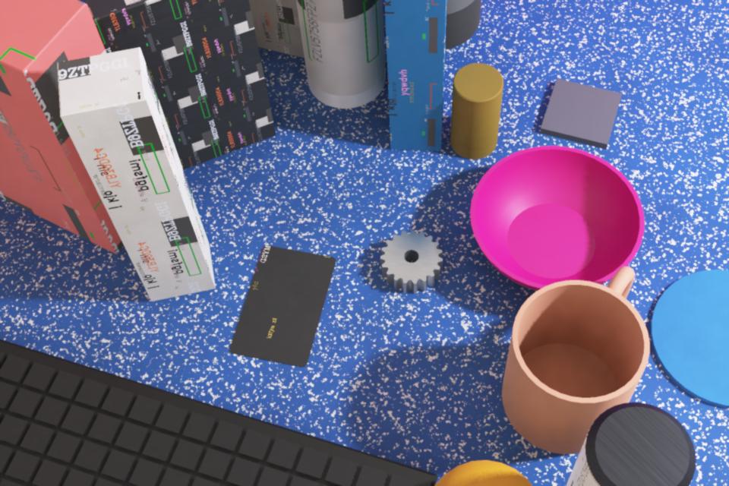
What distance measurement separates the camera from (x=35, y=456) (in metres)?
0.619

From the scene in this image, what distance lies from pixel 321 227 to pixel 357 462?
182 millimetres

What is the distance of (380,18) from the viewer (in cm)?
71.7

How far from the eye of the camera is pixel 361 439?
0.633 m

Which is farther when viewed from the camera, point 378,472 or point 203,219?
point 203,219

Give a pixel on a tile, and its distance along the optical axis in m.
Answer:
(581, 113), 0.750 m

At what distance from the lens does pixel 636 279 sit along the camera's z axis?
683 mm

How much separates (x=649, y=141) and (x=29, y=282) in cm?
46.3

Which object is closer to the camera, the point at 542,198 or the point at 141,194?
the point at 141,194

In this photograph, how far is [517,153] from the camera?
697 millimetres

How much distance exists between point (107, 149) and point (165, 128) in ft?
0.148

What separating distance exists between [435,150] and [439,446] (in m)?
0.230

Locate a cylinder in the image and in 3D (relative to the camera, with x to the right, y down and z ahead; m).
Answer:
(475, 110), at (0.077, -0.092, 0.691)

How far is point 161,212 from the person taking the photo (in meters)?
0.604

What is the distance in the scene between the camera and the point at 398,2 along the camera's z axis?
2.023 feet

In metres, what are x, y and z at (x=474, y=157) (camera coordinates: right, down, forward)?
(0.082, -0.063, 0.738)

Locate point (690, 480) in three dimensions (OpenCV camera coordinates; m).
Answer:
(0.157, 0.114, 0.478)

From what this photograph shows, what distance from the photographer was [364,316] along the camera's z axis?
2.224 ft

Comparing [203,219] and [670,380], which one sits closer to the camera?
[670,380]
